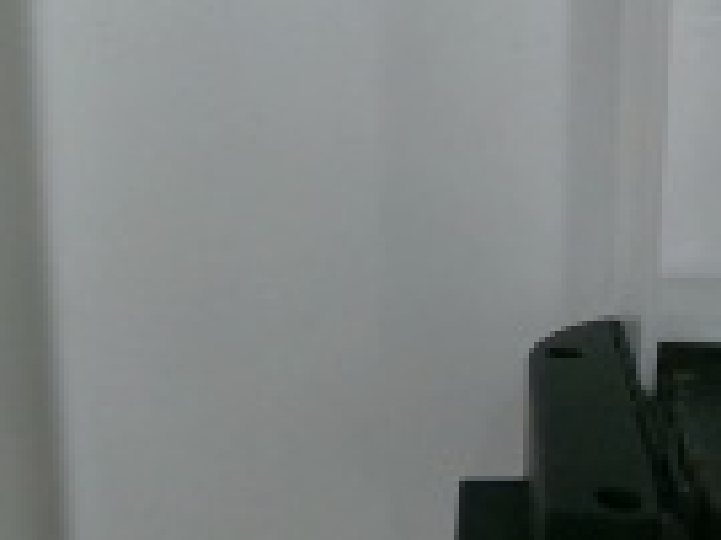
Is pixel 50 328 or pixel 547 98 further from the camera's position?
pixel 50 328

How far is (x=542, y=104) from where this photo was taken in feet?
0.561

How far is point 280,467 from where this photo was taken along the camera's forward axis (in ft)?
0.611

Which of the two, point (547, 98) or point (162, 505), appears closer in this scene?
point (547, 98)

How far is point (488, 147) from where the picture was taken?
174 mm

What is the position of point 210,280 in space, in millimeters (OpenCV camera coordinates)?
(-23, 2, 187)

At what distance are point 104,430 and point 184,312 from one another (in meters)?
0.023

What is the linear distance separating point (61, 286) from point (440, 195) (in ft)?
0.202

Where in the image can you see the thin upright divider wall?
(616, 45)

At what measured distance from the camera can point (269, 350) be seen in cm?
18.5

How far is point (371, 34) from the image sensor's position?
17.9 centimetres

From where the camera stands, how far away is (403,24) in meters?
0.178

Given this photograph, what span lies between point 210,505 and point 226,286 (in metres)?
0.035

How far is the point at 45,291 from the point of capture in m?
0.191

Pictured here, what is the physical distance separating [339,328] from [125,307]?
3.4 cm

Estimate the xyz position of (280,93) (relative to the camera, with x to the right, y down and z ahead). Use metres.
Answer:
(-0.011, -0.027, 0.183)

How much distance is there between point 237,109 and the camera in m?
0.185
